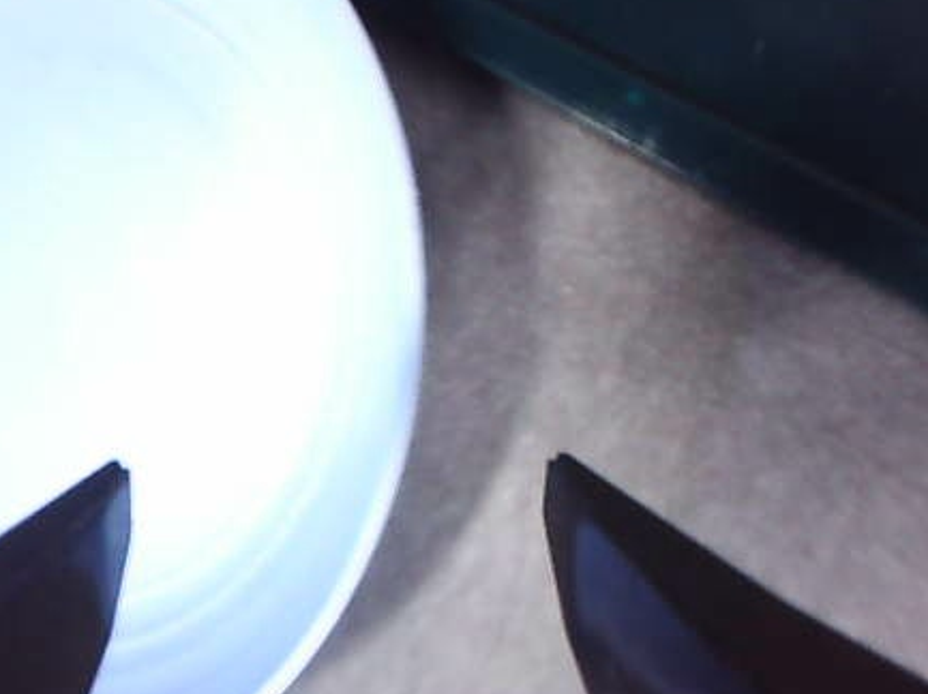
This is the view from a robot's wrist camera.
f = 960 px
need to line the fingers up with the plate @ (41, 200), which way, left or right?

The plate @ (41, 200)? left.

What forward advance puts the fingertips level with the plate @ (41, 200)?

105 mm along the approach axis.

